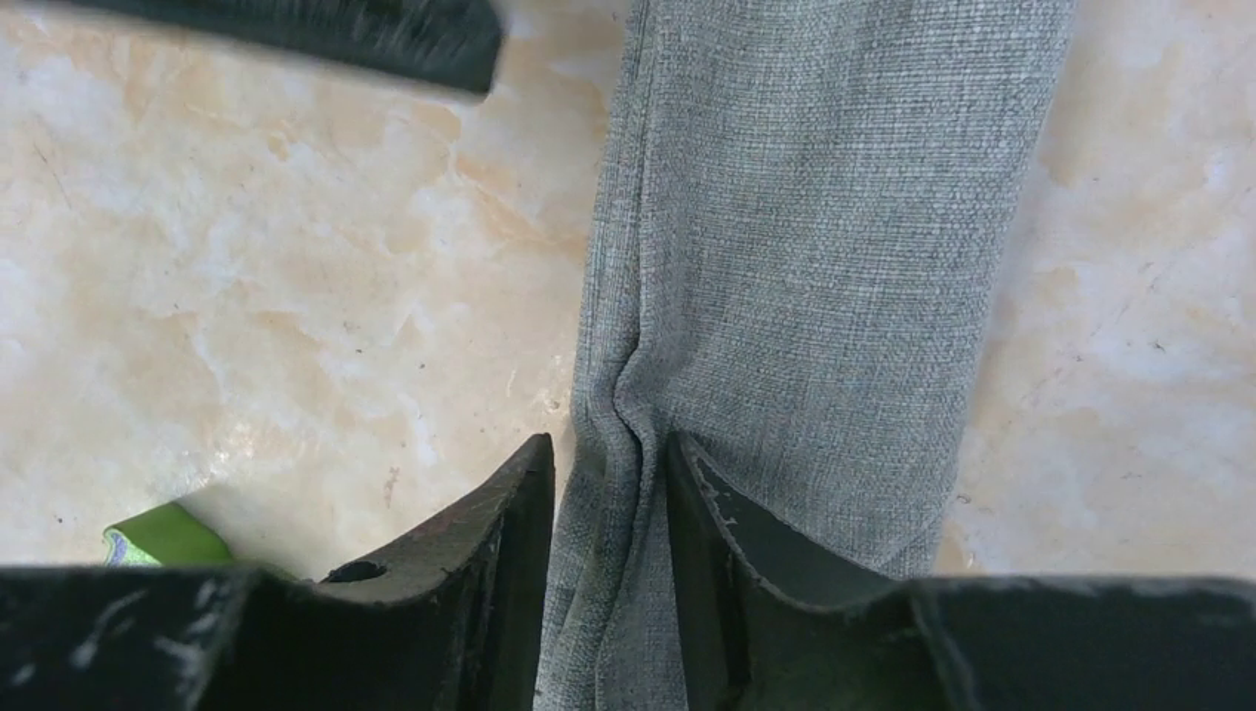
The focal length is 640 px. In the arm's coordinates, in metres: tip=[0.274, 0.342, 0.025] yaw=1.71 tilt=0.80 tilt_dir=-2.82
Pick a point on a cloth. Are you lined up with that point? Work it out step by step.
Cloth: pixel (825, 122)
Going straight down, the gripper lands at: (611, 448)
Error right in the picture ≈ 0.047 m
Error up in the picture ≈ 0.073 m
Picture right, in the arm's axes = (cos(yaw), sin(yaw)) = (cos(1.71), sin(1.71)) = (-0.139, 0.990)
Picture up, in the arm's axes = (-sin(yaw), cos(yaw)) = (-0.990, -0.139)
Move = error right · picture right + error up · picture up = 0.047 · (-0.139, 0.990) + 0.073 · (-0.990, -0.139) = (-0.079, 0.036) m
Target = tip + move = (0.274, 0.342) + (-0.079, 0.036) = (0.195, 0.378) m
Length of the move = √((-0.079)² + 0.036²) = 0.087 m
Lined up (within 0.02 m)? 0.087 ≥ 0.02, so no
